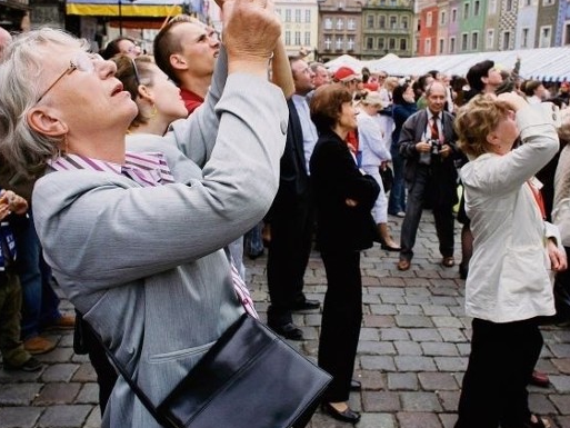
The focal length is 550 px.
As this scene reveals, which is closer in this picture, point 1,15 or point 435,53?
point 1,15

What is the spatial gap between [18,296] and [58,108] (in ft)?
10.3

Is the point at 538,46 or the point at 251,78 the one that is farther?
the point at 538,46

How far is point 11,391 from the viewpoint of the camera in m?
3.74

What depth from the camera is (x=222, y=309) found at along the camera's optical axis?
4.56 feet

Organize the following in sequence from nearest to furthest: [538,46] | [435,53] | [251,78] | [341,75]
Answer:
[251,78], [341,75], [538,46], [435,53]

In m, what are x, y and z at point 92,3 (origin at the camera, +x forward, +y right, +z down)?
(18.05, -6.28, -6.87)

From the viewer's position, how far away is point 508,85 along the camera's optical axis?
14.9ft

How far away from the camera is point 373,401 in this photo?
3.59m

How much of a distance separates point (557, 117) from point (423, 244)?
321 cm

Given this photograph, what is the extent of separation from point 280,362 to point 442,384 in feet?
9.24

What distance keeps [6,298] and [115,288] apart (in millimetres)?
3059

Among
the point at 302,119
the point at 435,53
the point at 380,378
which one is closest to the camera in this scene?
the point at 380,378

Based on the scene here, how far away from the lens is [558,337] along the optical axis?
4.55 meters

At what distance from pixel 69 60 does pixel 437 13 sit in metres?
62.0

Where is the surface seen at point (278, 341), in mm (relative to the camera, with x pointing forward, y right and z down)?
(1398, -16, 321)

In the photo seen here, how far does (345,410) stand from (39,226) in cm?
264

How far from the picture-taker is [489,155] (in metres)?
3.06

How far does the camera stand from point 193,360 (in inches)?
52.4

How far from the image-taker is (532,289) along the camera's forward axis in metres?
2.94

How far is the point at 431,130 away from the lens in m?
6.53

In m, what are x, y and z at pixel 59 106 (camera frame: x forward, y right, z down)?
(1.29, -0.52, -0.25)

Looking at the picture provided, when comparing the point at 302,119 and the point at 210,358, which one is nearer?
the point at 210,358
